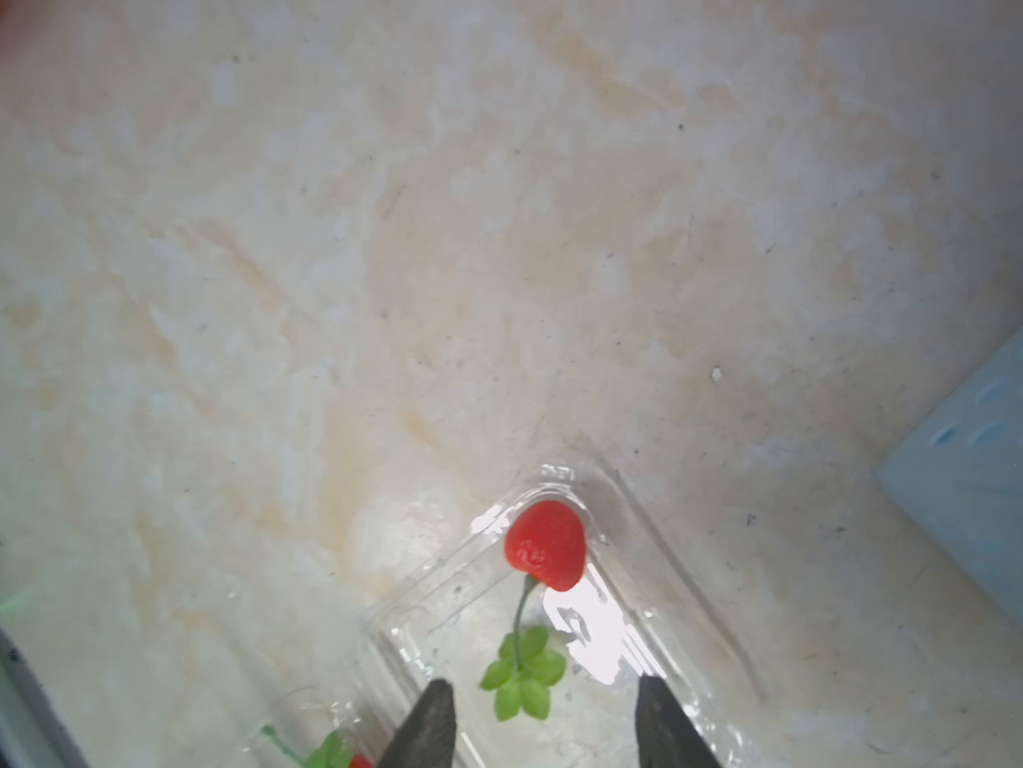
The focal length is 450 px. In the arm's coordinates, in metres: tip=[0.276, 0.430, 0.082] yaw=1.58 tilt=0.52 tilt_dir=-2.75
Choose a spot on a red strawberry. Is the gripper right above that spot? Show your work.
Red strawberry: pixel (545, 549)
Going straight down, the gripper lands at: (589, 581)
Offset right in the picture ≈ -0.011 m
Offset up in the picture ≈ 0.014 m
Picture right, in the arm's axes = (cos(yaw), sin(yaw)) = (cos(1.58), sin(1.58)) = (-0.009, 1.000)
Picture up, in the arm's axes = (-sin(yaw), cos(yaw)) = (-1.000, -0.009)
Move = offset right * picture right + offset up * picture up = -0.011 * (-0.009, 1.000) + 0.014 * (-1.000, -0.009) = (-0.014, -0.011) m
Goal = tip + move = (0.276, 0.430) + (-0.014, -0.011) = (0.262, 0.419) m
Length of the move = sqrt((-0.014)^2 + (-0.011)^2) = 0.018 m
Lined up (within 0.02 m)? 0.018 < 0.02, so yes
